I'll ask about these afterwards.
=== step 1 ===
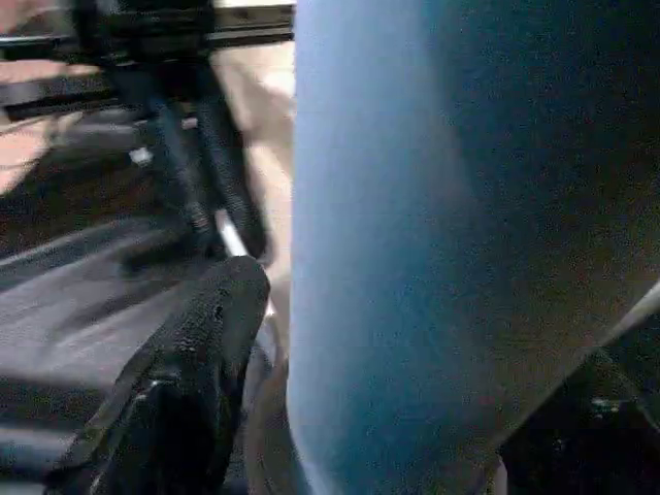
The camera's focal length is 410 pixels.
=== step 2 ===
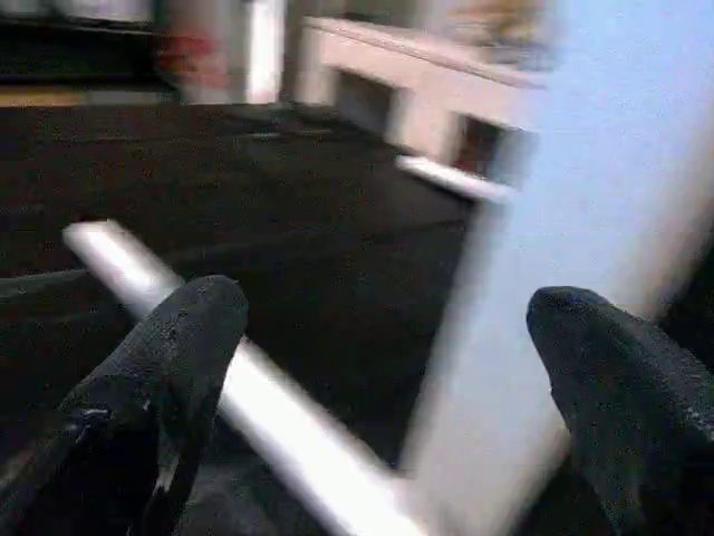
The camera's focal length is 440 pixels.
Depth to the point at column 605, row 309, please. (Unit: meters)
About 0.080 metres.
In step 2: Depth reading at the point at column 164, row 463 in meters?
Its depth is about 0.069 metres.
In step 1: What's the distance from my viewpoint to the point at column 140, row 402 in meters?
Depth: 0.057 metres.
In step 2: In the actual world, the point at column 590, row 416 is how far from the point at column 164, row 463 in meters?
Around 0.072 metres.
